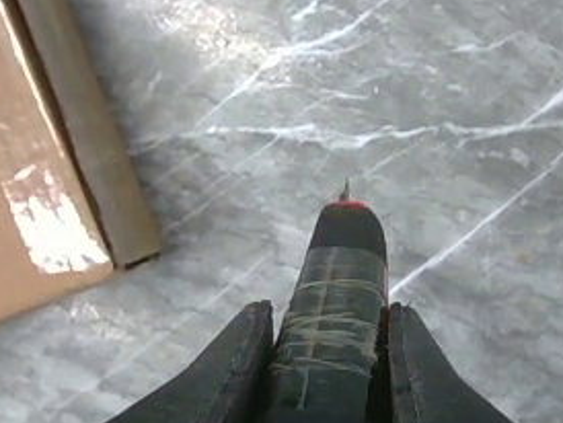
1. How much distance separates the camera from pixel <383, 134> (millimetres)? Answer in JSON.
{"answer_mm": 335}
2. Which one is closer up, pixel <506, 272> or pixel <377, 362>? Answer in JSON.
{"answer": "pixel <377, 362>"}
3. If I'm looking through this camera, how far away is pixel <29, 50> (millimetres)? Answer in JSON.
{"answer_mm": 285}
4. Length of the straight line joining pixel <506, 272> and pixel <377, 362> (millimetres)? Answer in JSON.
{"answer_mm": 220}
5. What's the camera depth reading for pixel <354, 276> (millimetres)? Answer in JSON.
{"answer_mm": 151}
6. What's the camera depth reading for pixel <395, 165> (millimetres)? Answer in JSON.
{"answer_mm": 335}
